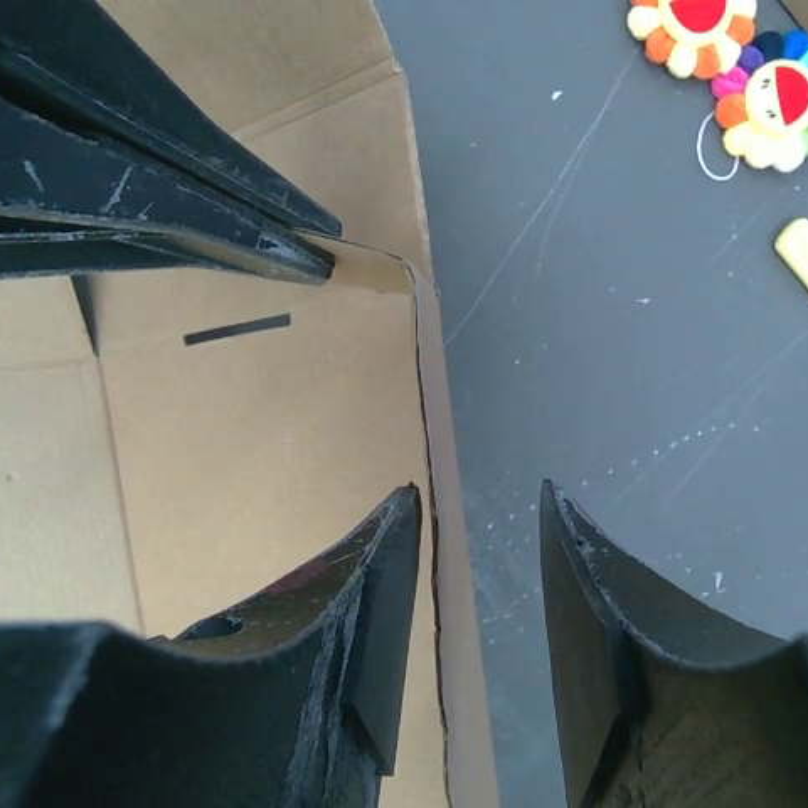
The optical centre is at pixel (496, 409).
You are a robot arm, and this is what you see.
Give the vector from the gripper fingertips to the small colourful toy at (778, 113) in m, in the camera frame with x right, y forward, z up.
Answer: (0.152, 0.194, 0.176)
